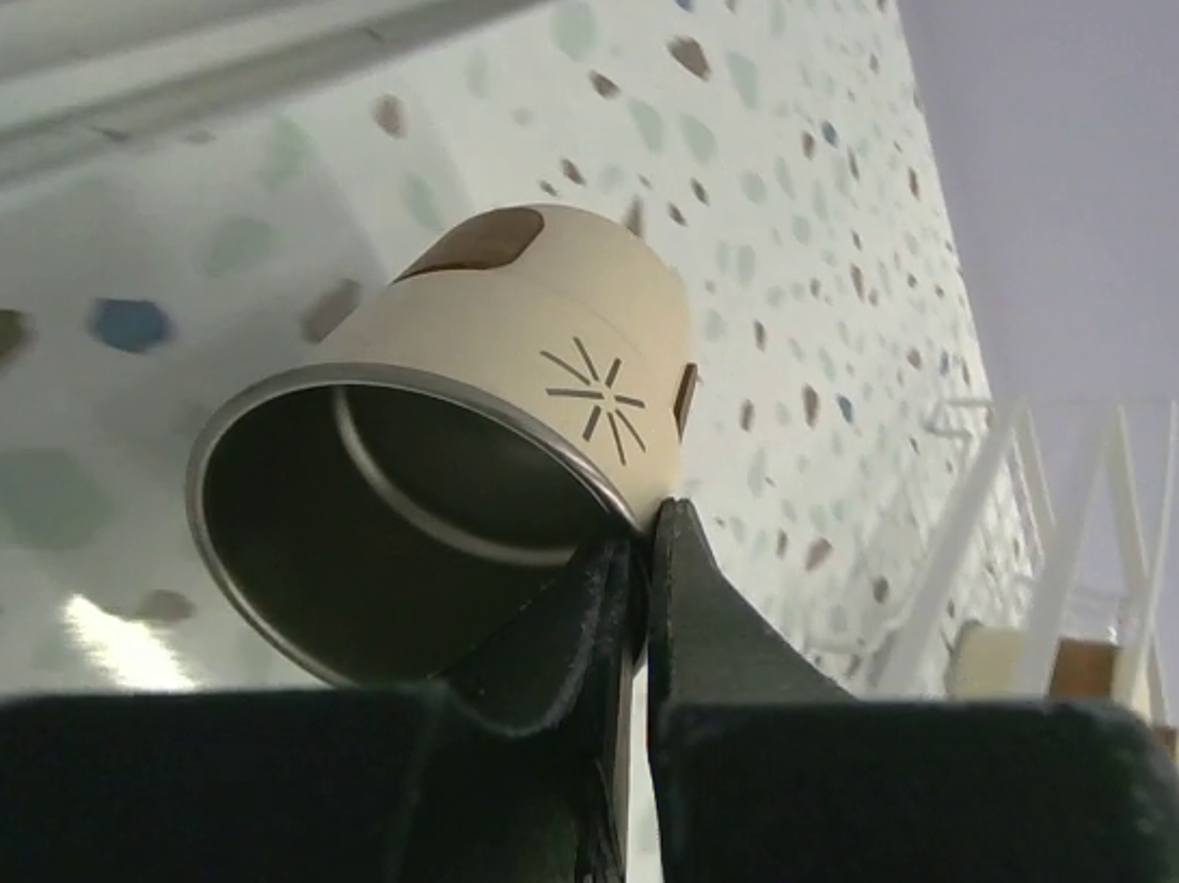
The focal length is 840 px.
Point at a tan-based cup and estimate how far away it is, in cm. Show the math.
Location: (391, 493)
Edges: (244, 614), (680, 280)
Span in pixels = sqrt((680 - 244)**2 + (614 - 280)**2) = 549 px
Physical span ~ 10.4 cm
Depth = focal length * physical span / span in pixels = 840 * 10.4 / 549 = 15.9 cm
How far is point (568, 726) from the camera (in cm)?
5.6
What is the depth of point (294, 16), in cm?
21.9
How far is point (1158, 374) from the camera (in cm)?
61.2
